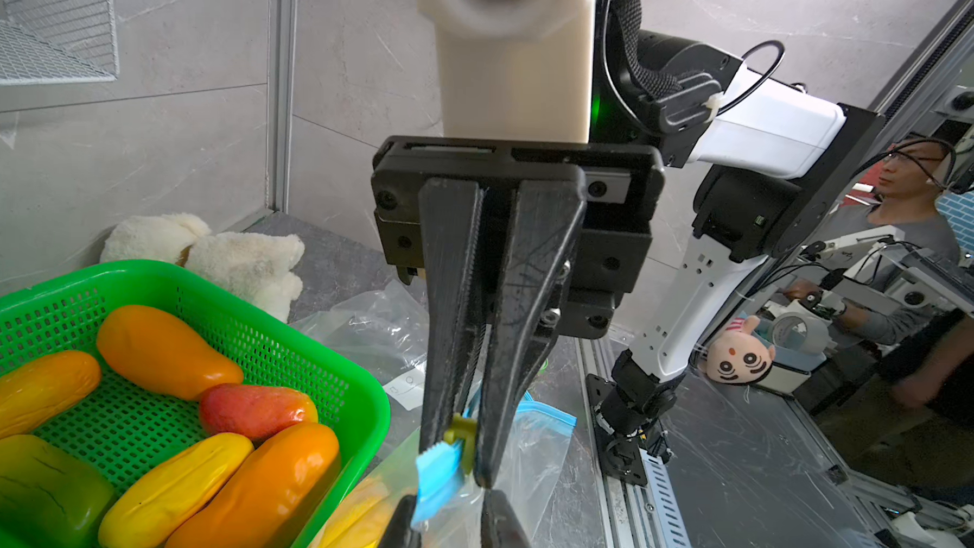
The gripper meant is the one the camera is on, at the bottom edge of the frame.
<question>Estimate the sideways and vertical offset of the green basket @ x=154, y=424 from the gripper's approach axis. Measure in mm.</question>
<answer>Left 316 millimeters and down 187 millimeters.</answer>
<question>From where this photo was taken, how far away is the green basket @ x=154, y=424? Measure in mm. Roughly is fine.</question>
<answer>387 millimeters.</answer>
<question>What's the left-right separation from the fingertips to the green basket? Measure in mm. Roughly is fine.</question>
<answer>Left 316 millimeters.</answer>
